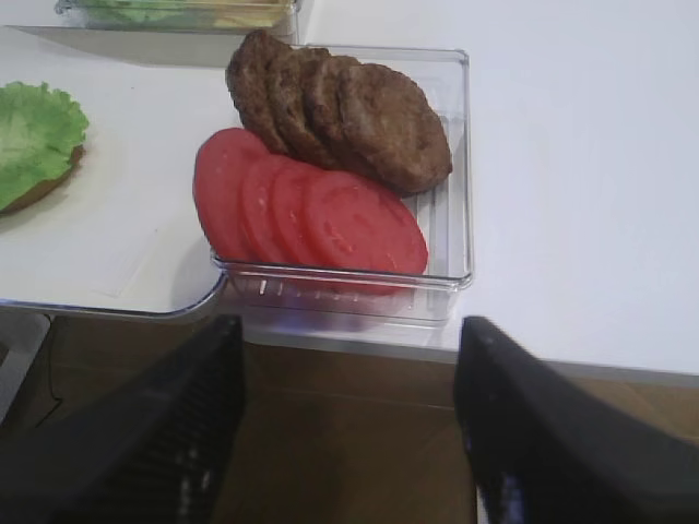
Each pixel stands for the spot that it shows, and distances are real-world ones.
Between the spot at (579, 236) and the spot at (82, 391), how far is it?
1095 mm
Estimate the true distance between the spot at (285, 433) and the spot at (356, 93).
881 mm
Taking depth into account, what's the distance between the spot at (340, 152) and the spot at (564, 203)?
150 mm
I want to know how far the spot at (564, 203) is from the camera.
347 mm
